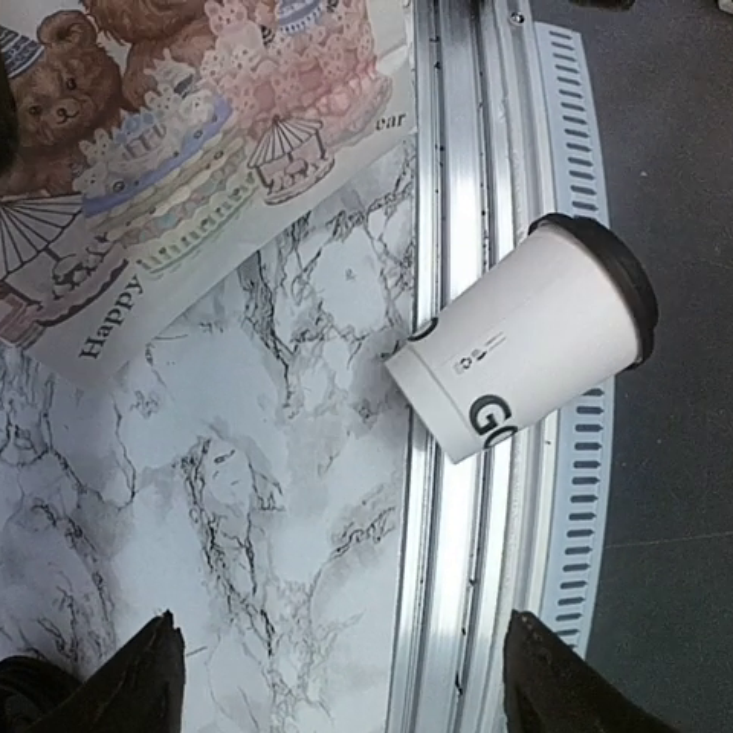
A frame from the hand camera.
| distance from fingertips to the takeout coffee cup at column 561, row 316 (millimeters) | 163 |
| the bag at column 187, row 125 distance from fingertips (millimeters) | 154 |
